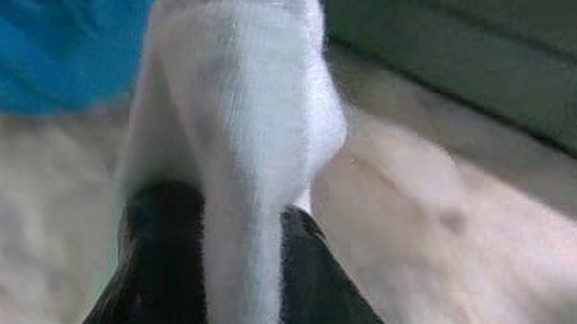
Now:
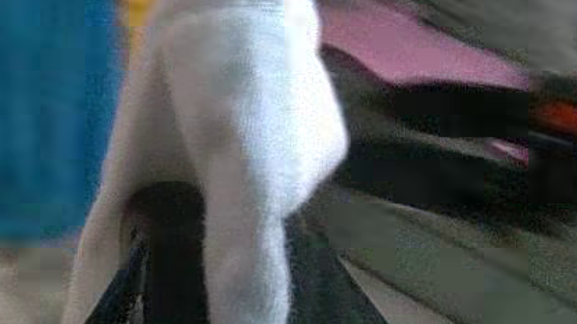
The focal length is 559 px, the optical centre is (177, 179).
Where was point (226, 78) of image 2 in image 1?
moved
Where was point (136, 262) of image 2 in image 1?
on the gripper
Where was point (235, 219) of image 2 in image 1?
moved
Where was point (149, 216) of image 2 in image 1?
on the gripper
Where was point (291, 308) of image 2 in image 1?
on the gripper
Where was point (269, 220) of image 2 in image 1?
moved
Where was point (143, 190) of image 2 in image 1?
on the gripper
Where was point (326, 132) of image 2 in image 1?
on the gripper
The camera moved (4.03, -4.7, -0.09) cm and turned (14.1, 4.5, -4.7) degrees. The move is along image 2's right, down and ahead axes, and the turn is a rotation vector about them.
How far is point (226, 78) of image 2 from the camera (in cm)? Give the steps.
In image 1: it moved, so can't triangulate
Depth by eye ≈ 6.2 cm
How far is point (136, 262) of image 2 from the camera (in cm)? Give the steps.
In image 1: it moves with the camera, so can't triangulate
Depth by eye ≈ 6.8 cm
